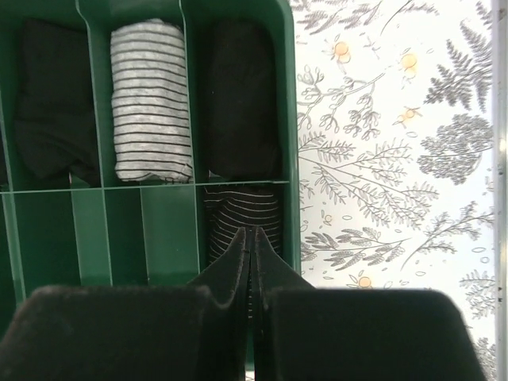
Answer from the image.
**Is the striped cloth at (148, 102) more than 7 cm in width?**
No.

